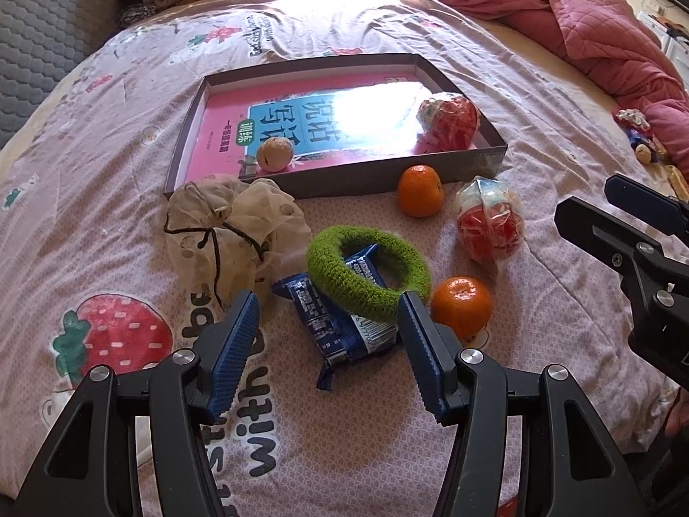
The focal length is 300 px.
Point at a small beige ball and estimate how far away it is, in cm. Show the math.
Pixel: (276, 155)
Endpoints: (255, 158), (293, 152)
Size in the image = √((293 − 255)² + (158 − 152)²) = 38 px
True size ≈ 3.3 cm
Depth = focal length × true size / size in the image = 300 × 3.3 / 38 = 26.1 cm
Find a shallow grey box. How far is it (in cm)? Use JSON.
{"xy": [484, 159], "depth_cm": 24.2}
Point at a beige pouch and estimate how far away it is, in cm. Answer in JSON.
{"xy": [233, 225], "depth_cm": 16.5}
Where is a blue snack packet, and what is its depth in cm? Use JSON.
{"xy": [336, 324], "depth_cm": 15.5}
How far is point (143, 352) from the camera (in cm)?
15.7
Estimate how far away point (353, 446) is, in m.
0.132
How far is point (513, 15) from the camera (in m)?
0.595
